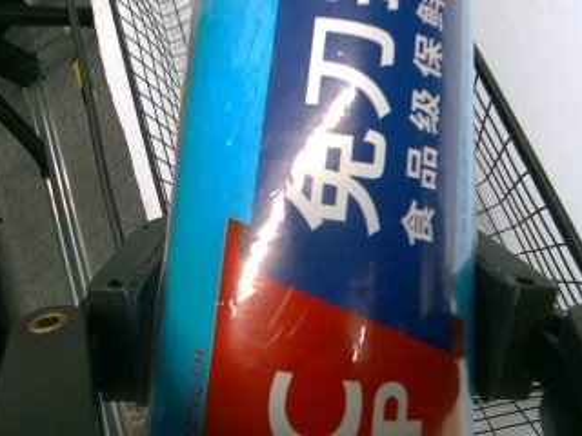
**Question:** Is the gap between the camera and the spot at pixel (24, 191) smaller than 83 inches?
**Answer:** Yes

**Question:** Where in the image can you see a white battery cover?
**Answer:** No white battery cover in this image

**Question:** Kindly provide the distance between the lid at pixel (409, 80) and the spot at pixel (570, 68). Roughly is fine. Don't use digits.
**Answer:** Lid not found

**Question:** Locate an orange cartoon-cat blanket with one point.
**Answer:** Not in view

